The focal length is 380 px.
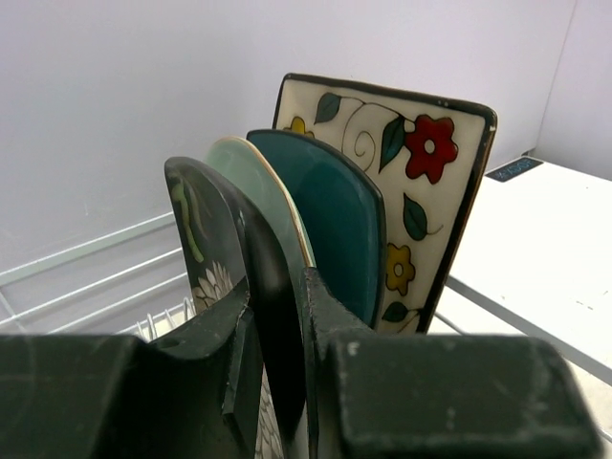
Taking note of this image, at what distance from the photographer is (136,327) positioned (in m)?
0.375

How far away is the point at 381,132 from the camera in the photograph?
0.241 metres

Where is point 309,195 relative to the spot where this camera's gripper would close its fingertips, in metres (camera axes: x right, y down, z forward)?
(0.012, -0.040, 0.088)

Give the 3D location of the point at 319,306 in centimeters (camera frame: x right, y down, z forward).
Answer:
(0.6, 1.9, 9.9)

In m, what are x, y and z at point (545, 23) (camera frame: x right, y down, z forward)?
(0.348, -0.295, 0.523)

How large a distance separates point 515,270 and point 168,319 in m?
0.368

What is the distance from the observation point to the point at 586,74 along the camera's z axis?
55.5cm

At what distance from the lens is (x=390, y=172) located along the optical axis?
242mm

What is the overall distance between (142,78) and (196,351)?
287 mm

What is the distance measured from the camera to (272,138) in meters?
0.271

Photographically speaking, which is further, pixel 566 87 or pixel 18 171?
pixel 566 87

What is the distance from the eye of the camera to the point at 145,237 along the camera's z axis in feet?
1.160

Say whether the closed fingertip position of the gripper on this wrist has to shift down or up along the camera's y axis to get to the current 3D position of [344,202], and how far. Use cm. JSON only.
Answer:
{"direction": "up", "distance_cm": 3.4}

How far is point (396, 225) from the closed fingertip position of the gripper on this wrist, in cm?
11.7

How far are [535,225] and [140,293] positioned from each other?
1.521ft

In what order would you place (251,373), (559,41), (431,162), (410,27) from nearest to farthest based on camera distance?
(251,373) → (431,162) → (410,27) → (559,41)

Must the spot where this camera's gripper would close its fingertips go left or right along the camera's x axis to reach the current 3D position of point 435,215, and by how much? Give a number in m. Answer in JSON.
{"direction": "right", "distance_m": 0.083}

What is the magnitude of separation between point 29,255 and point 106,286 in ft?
0.223

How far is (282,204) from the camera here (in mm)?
203

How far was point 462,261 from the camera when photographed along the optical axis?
415 millimetres

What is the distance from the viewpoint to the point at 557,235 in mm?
438

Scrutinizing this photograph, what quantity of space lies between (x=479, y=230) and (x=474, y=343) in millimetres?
474

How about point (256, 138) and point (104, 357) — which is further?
point (256, 138)

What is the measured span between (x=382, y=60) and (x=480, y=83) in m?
0.187

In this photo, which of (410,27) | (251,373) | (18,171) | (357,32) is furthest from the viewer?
(410,27)

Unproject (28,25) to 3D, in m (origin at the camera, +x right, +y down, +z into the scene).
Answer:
(-0.176, -0.135, 0.242)

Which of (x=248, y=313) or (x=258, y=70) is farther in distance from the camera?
(x=258, y=70)
